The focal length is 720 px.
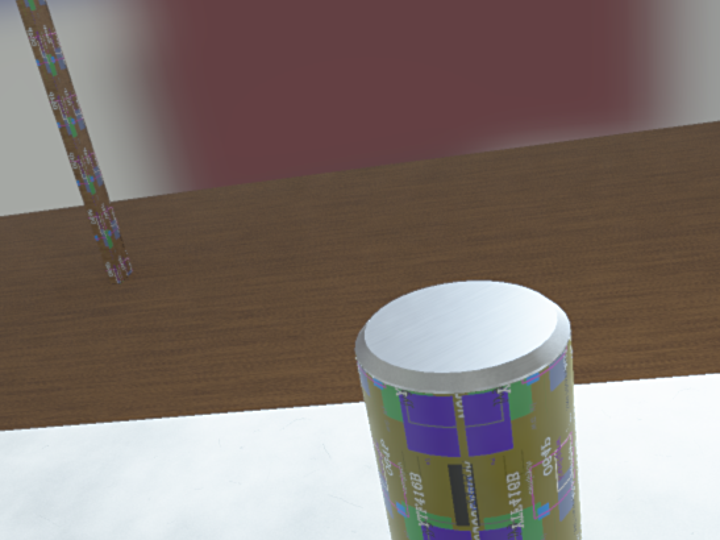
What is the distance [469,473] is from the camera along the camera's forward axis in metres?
0.228

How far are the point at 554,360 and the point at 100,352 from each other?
9.129 feet

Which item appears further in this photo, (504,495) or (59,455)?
(59,455)

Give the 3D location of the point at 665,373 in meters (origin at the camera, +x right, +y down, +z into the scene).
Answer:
(0.865, 0.293, 2.025)

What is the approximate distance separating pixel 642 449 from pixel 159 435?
26.2 cm

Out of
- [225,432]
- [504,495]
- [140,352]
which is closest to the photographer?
[504,495]

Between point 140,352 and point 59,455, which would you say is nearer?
point 59,455

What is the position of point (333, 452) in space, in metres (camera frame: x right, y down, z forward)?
(-0.014, 0.095, 0.374)

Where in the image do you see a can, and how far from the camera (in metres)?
(475, 441), 0.223 metres

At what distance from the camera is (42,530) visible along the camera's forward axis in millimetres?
356

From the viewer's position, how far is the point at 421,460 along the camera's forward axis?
232 mm

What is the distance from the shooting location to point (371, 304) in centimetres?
276.5

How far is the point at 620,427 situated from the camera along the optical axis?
353mm

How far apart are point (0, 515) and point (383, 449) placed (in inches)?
9.46

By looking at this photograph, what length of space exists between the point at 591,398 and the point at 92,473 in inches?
10.73

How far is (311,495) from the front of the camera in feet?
1.132

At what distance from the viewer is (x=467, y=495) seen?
231 mm

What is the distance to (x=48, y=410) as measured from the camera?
243.0cm
